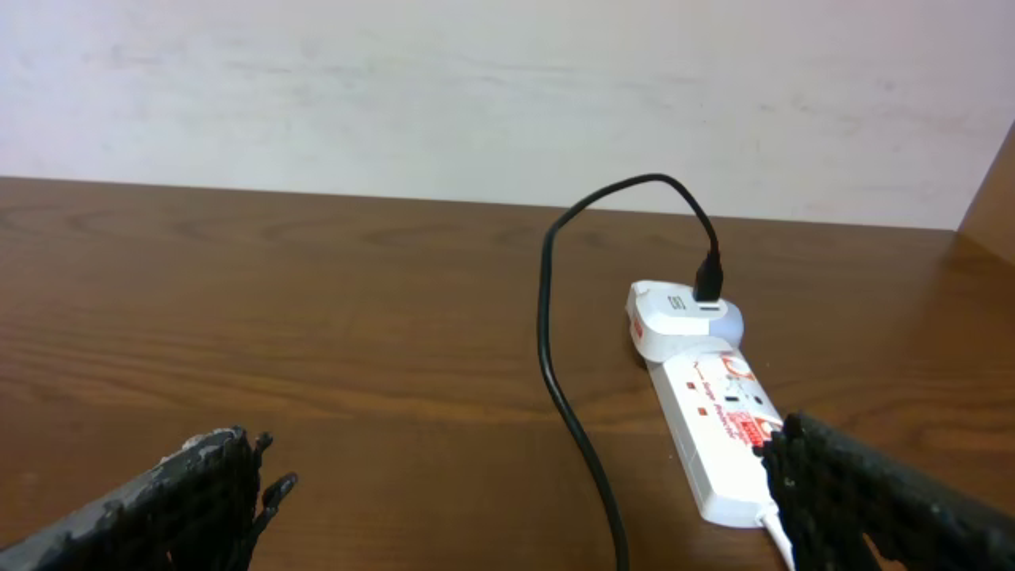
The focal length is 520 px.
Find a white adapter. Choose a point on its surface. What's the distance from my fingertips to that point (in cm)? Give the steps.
Where the fingertips would meet: at (501, 471), depth ≈ 9.5 cm
White adapter: at (720, 413), depth ≈ 30.0 cm
Forward = object depth - fingertip depth = 30.0 - 9.5 = 20.5 cm
Right of the fingertips ≈ 12.8 cm
Down from the fingertips ≈ 4.2 cm
Straight-line distance = sqrt(forward^2 + right^2 + down^2) = sqrt(20.5^2 + 12.8^2 + 4.2^2) = 24.5 cm
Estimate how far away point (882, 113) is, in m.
0.560
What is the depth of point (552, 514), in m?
0.268
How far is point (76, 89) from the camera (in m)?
0.559
